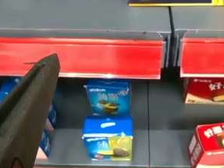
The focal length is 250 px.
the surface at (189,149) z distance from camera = 56 cm
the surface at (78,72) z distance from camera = 27 cm
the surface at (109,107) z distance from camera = 59 cm
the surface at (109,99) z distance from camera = 57 cm
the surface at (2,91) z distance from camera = 55 cm
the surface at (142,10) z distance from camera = 26 cm
